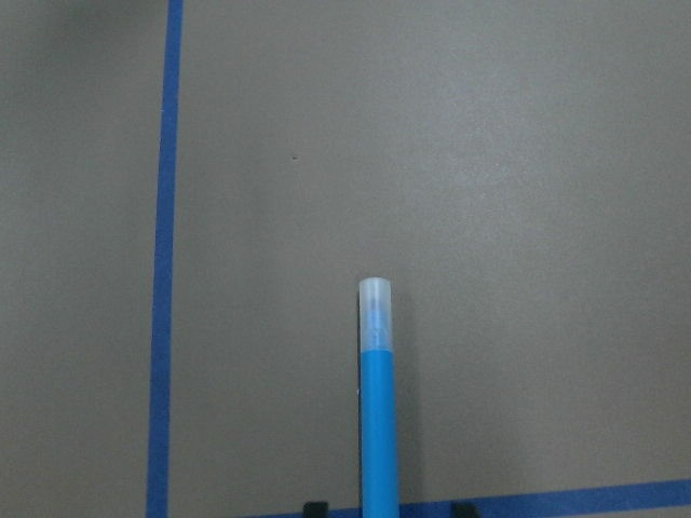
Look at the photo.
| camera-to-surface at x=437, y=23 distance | 311 millimetres. |
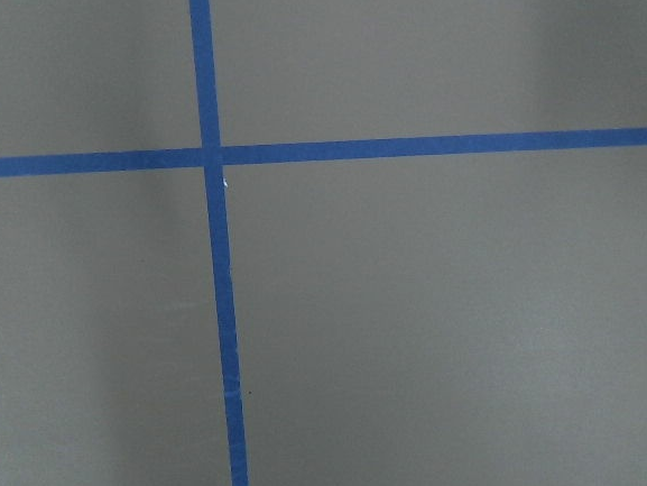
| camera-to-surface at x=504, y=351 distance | 319 millimetres. |
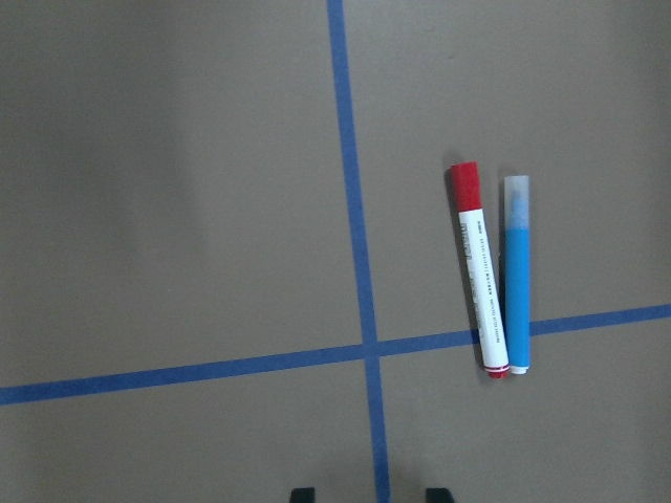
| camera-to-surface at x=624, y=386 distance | 356 millimetres. |
